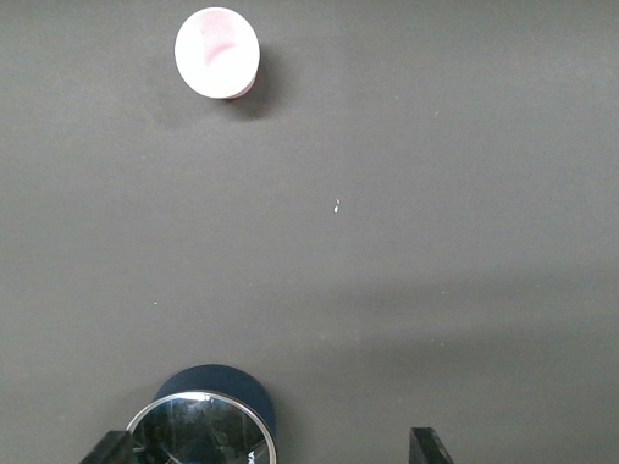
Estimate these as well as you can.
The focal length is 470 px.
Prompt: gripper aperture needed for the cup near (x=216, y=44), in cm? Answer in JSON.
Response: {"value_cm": 7.5}

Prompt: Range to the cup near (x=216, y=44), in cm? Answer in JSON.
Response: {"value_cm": 43.9}

